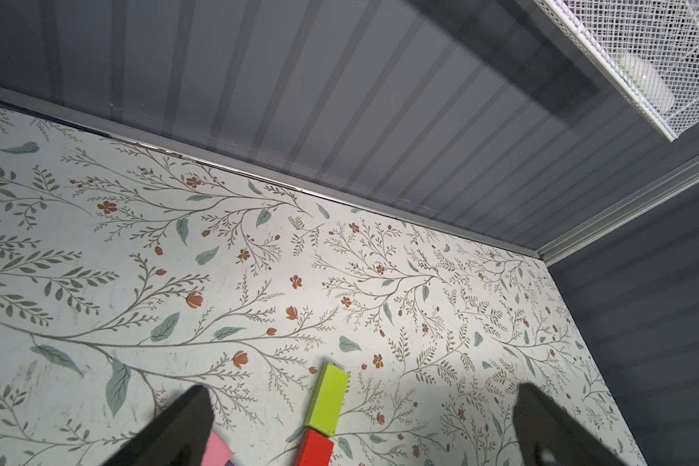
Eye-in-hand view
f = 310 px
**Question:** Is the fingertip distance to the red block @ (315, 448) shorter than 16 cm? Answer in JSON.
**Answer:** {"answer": false}

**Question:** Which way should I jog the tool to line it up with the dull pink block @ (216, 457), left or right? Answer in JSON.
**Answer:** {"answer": "left"}

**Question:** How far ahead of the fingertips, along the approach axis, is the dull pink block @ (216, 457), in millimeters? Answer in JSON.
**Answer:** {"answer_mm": 83}

